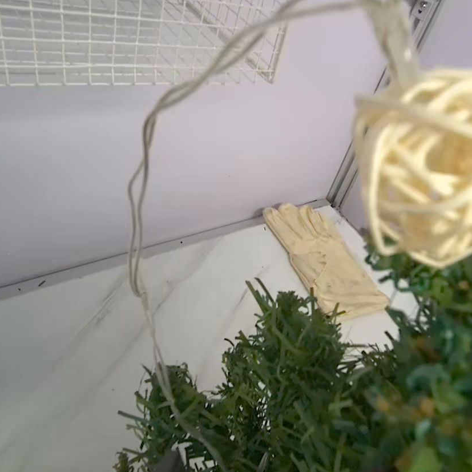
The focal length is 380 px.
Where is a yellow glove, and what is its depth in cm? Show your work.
Pixel: (337, 279)
Edges: (281, 205), (362, 314)
Span in pixels = sqrt((362 - 281)**2 + (314 - 205)**2) = 136 px
Physical span ~ 23.9 cm
Distance = focal length * physical span / span in pixels = 380 * 23.9 / 136 = 66.8 cm
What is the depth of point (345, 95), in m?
0.656
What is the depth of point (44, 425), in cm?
37.3
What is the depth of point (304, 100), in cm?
60.0
